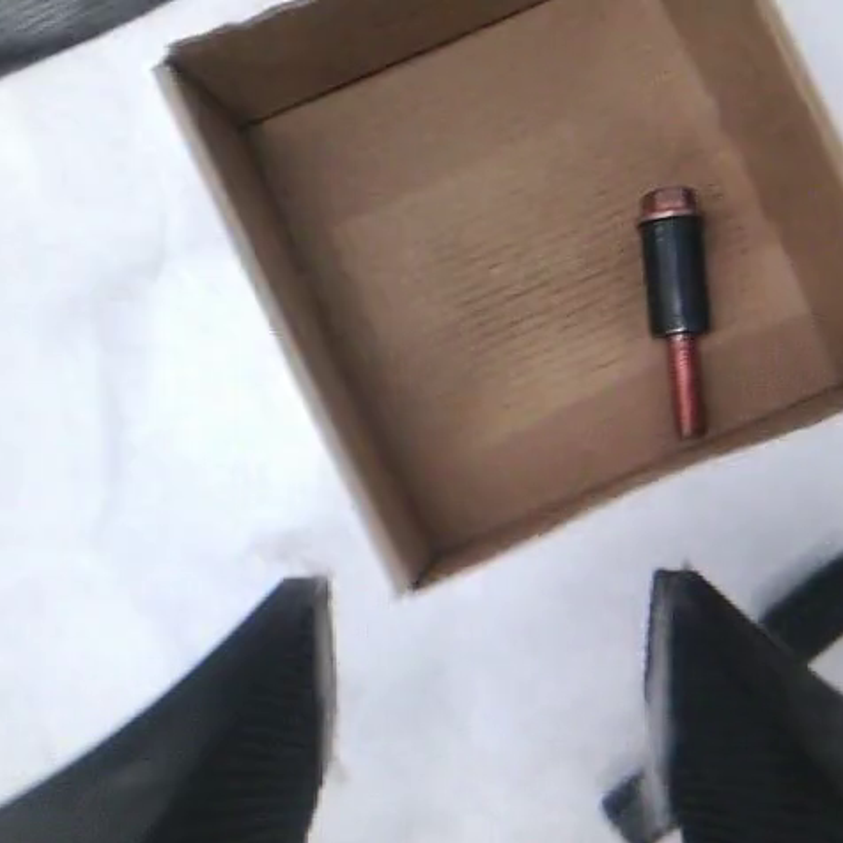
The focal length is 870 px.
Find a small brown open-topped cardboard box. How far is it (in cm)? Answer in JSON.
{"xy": [482, 319], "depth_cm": 27.1}
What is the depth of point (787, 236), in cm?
26.7
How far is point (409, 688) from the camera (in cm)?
26.7
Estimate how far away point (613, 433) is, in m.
0.270
